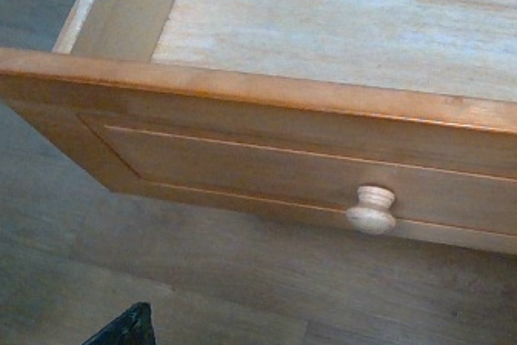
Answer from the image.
Ignoring sideways offset, the drawer at (434, 6) is ahead of the fingertips along the gripper's pointing direction by 0.311m.
The gap from the gripper tips to the round knob at (373, 210) is around 0.192m.
With respect to the fingers, the drawer at (434, 6) is located on the right.
